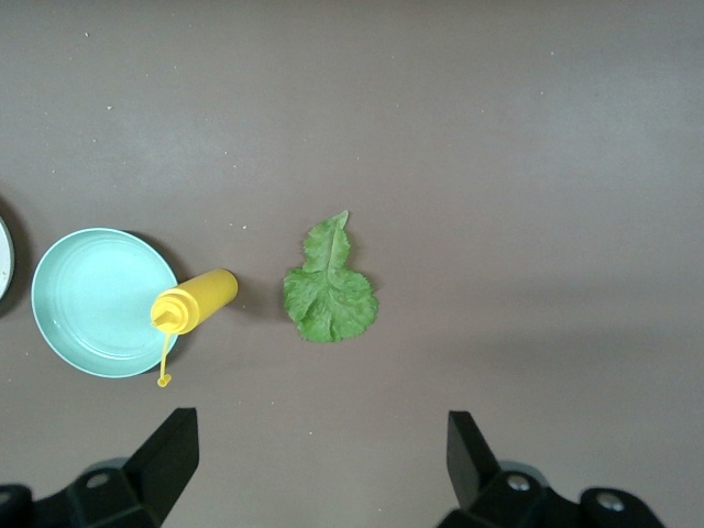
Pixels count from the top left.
Estimate how much forward motion is left before the fingertips come level with the leaf located at 331,303. (in meters) Round it. -> 0.38
the yellow squeeze bottle located at 182,307 less than 0.7 m from the end effector fingertips
Return a boolean. -> True
